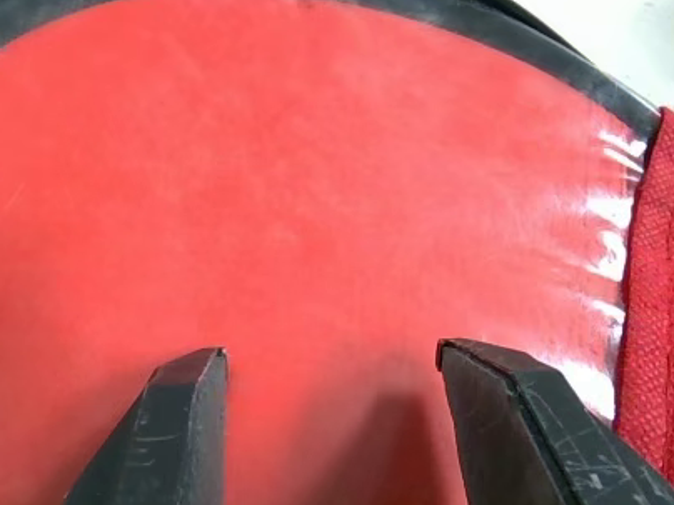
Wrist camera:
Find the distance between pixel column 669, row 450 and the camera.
about 12.3 centimetres
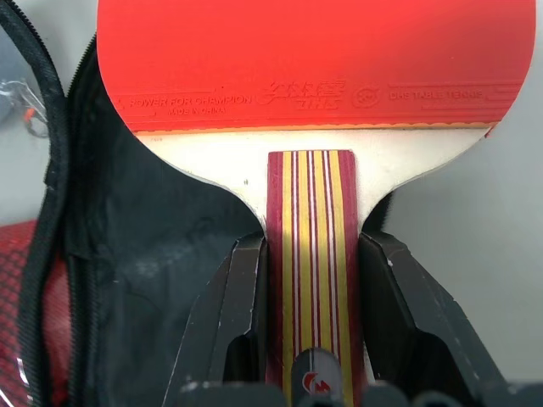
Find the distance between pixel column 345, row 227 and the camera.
about 8.7 centimetres
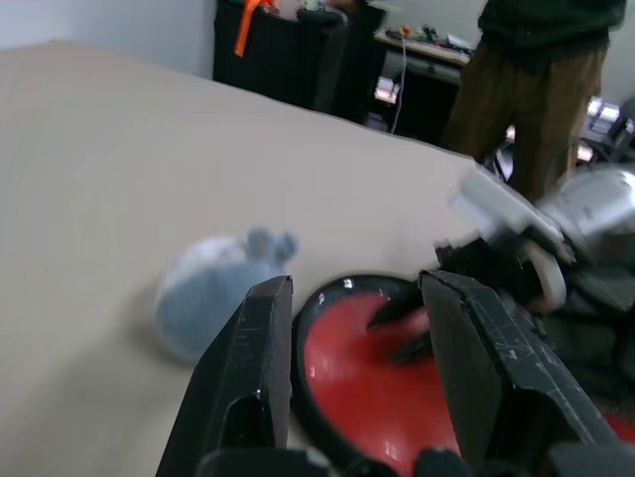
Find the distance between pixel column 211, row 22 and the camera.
about 106.0 centimetres
